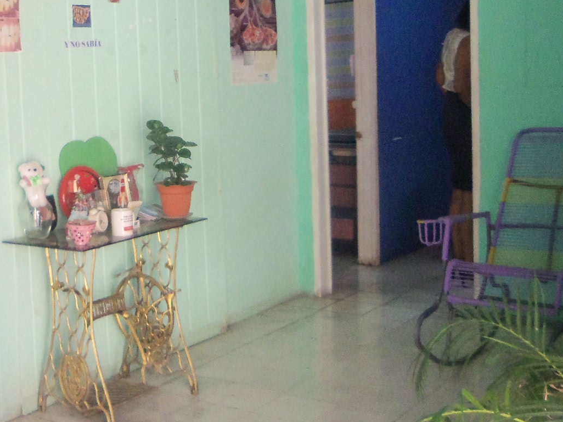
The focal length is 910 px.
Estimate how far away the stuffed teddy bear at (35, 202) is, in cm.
369.7
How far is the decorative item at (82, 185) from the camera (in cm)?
392.1
